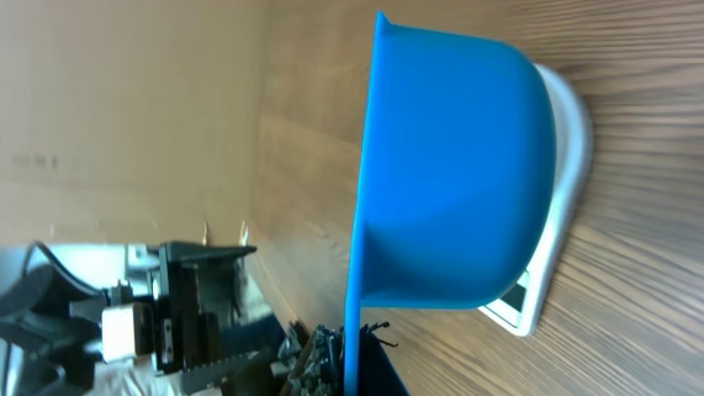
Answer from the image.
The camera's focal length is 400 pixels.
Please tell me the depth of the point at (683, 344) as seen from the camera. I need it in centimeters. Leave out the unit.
24.7
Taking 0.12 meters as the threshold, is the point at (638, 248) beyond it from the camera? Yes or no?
Yes.
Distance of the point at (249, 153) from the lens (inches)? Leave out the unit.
42.1
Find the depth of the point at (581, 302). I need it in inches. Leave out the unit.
11.9
